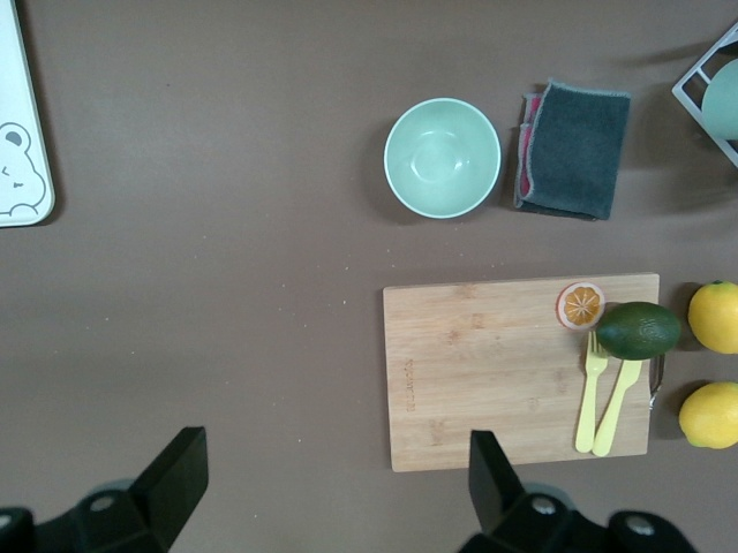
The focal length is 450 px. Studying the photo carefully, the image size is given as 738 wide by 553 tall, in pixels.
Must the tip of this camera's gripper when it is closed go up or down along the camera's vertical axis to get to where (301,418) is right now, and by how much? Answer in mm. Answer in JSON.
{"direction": "down", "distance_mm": 117}

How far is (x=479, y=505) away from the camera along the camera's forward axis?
5.29 inches

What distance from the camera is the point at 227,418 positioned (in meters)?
0.560

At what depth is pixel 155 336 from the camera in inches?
21.14

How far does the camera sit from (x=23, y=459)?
0.563 m

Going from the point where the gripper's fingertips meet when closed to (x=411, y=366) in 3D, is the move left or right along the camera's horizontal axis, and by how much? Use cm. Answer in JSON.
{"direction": "right", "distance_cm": 5.8}

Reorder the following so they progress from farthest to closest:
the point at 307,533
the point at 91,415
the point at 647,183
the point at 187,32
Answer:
the point at 307,533, the point at 91,415, the point at 647,183, the point at 187,32

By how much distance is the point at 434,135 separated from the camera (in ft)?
1.584

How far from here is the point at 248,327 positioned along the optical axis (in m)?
0.538

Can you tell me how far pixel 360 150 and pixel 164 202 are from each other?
0.231m

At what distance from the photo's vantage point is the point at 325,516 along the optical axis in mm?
589

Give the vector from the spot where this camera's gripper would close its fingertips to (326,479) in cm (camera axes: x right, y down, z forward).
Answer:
(-4.8, 20.3, 41.5)

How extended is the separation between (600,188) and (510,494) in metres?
0.470

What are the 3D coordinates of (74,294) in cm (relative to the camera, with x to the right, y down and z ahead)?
(-35.3, 1.9, 52.5)

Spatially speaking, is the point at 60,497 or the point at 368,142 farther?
the point at 60,497

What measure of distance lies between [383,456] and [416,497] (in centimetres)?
7.5

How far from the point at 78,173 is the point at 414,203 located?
0.379 meters

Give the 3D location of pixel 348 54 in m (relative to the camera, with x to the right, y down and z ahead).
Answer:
(-0.025, -0.244, 0.484)

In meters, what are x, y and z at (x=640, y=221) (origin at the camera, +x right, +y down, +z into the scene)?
(0.319, -0.067, 0.525)

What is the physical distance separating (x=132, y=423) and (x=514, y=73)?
621 mm

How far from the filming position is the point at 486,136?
0.456 meters

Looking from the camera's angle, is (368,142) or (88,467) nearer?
(368,142)

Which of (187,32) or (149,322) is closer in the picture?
(187,32)

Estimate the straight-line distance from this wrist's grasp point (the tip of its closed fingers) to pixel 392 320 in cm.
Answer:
36.2

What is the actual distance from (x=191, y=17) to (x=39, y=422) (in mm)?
518

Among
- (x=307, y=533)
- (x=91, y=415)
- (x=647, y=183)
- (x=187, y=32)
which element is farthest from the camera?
(x=307, y=533)

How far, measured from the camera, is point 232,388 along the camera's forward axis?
0.552 metres
